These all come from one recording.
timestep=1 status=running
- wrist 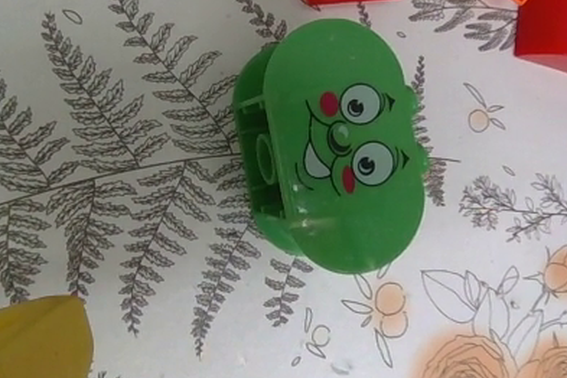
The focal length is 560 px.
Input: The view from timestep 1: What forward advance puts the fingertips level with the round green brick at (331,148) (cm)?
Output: Around 5.0 cm.
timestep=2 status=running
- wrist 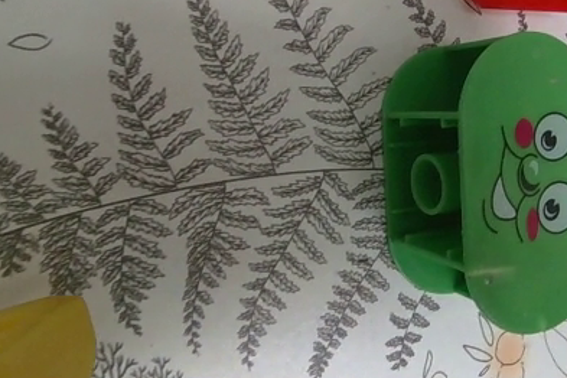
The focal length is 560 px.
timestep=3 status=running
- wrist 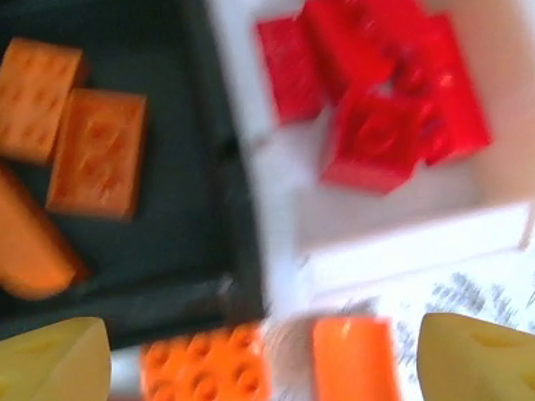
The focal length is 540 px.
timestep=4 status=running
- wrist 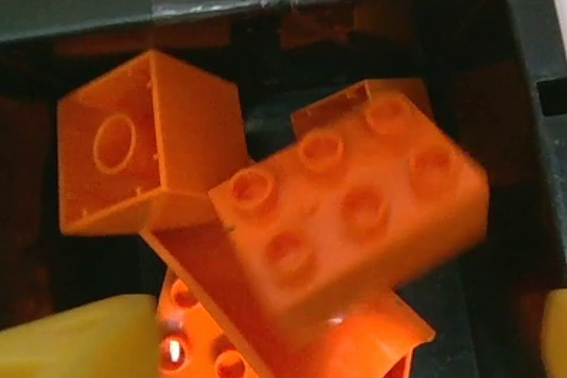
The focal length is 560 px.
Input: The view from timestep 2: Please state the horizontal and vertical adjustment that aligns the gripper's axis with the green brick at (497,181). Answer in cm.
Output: 2.9 cm right and 1.1 cm up.
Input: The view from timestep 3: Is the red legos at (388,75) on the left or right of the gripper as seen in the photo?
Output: Right.
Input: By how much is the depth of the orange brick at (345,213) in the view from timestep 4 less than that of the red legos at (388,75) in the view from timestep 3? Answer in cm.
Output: 11.9 cm.
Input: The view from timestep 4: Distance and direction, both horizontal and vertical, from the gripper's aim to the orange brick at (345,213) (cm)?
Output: 0.1 cm left and 0.5 cm up.
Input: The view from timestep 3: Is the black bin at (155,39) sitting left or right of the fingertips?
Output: Left.
